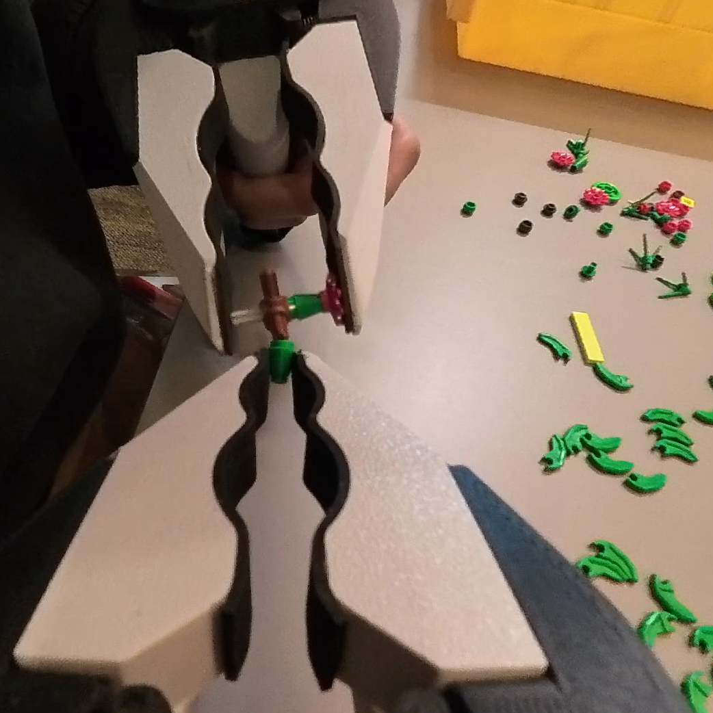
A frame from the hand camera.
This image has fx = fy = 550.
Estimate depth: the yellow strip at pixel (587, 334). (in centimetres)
29.6 centimetres.
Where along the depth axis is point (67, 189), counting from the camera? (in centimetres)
23.2 centimetres.
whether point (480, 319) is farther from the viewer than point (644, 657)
Yes.
